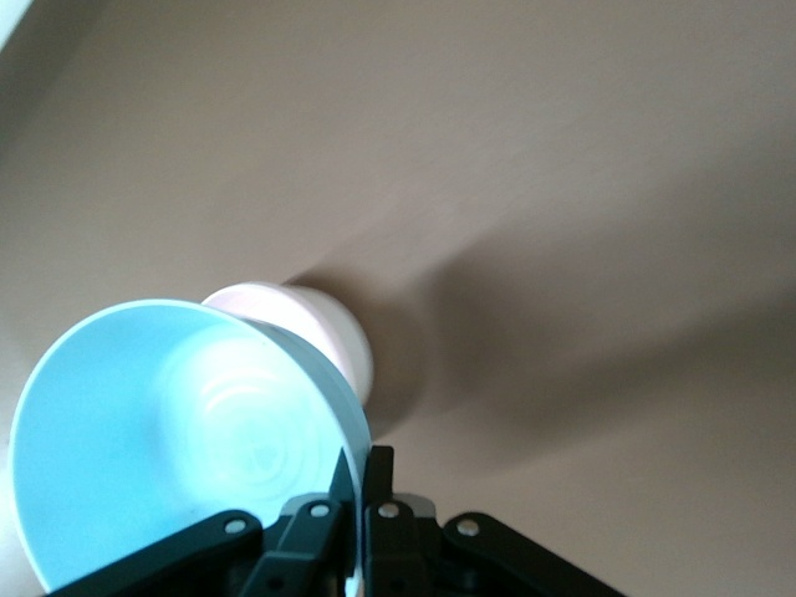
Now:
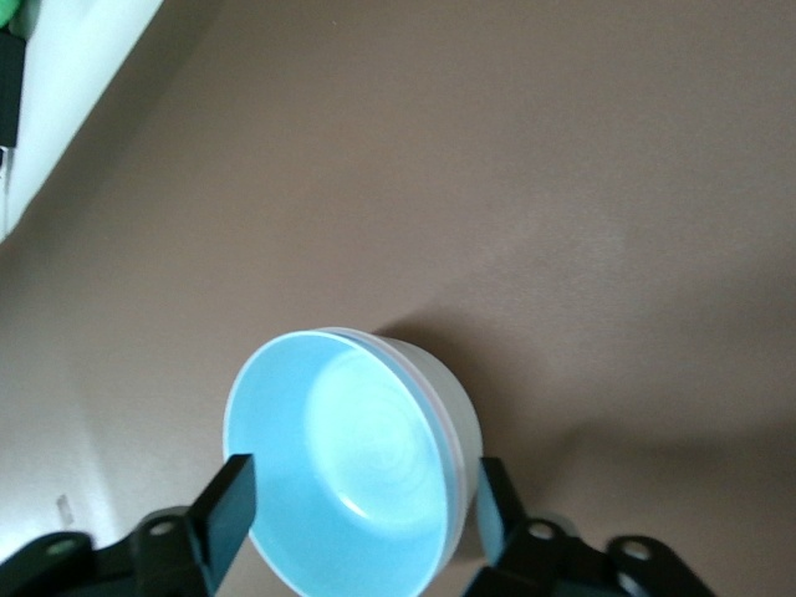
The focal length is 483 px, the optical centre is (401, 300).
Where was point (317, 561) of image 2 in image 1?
hidden
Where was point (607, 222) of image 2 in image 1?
[449, 196]
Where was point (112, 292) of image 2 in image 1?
[42, 254]
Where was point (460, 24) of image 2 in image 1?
[336, 29]
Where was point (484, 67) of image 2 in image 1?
[357, 69]
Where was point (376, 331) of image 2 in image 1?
[287, 281]
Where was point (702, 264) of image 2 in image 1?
[509, 228]
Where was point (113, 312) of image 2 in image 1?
[47, 272]
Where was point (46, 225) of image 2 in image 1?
out of view
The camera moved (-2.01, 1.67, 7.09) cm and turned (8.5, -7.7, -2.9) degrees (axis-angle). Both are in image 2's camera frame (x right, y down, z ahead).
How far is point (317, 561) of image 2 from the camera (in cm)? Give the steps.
In image 1: hidden, so can't triangulate
Depth by eye ≈ 22.5 cm
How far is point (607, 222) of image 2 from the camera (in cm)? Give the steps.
In image 1: (449, 196)
Lens distortion: small
Corrected for the turn = (449, 196) rotated by (-8.5, 7.7, 2.9) degrees = (518, 272)
Parallax in x = 518 - 607 = -89 px
Pixels from centre = 518 - 401 = 117 px
Depth = (focal length × move right - pixels from centre × move ahead) / parallax = (483 × (-2.01) - 117 × 7.09) / (-89) = (-970.83 - 829.53) / (-89) = -1800.36 / (-89) = 20.2 cm
